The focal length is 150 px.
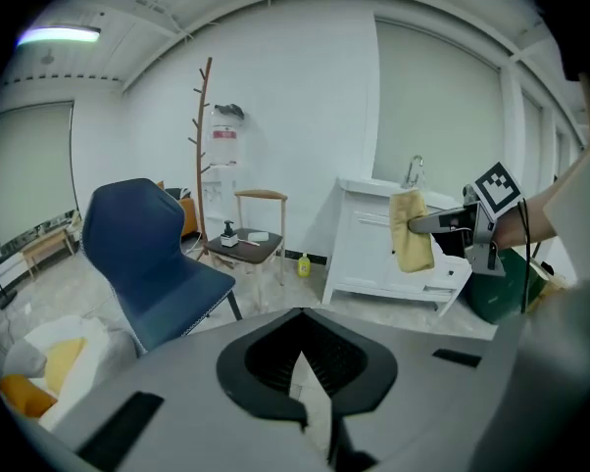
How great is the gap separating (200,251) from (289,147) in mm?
1376

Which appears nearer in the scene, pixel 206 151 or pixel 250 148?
pixel 206 151

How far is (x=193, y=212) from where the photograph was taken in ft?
5.080

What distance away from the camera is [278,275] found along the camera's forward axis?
1239 millimetres

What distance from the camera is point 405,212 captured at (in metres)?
0.227

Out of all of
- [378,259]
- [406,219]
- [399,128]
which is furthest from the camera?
[399,128]

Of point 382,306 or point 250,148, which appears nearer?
point 382,306

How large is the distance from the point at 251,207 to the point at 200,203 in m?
0.463

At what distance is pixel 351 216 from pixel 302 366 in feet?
2.593

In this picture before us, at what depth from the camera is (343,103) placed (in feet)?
2.782

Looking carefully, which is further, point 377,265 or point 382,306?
point 382,306

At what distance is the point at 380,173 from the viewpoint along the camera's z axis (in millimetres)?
1106

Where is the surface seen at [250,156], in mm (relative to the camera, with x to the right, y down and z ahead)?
(-395, -702, 1181)

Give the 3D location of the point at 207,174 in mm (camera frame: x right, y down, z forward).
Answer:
(-699, -485, 1033)

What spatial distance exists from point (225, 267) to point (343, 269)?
102.8 cm

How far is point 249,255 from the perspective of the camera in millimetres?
724

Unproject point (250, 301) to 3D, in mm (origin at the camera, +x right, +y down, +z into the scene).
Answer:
(-312, 456, 967)

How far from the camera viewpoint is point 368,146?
3.068 ft

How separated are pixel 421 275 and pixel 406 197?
845 millimetres

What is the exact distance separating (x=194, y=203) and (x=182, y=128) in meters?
0.885

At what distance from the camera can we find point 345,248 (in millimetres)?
785

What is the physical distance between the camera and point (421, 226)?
0.205 m

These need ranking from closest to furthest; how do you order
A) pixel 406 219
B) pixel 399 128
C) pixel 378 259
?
1. pixel 406 219
2. pixel 378 259
3. pixel 399 128
